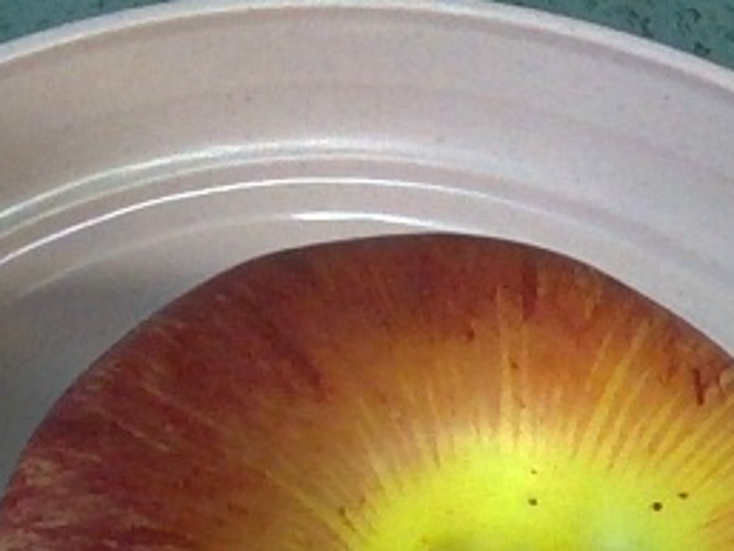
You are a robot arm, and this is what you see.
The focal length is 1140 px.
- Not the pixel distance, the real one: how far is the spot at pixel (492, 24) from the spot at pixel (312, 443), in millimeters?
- about 96 mm
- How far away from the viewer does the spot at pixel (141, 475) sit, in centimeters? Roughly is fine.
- about 7 cm
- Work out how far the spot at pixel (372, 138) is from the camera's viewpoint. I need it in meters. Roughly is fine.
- about 0.16 m
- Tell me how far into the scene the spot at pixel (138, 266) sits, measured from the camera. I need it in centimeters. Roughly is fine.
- about 15 cm
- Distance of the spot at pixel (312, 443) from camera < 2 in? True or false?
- false
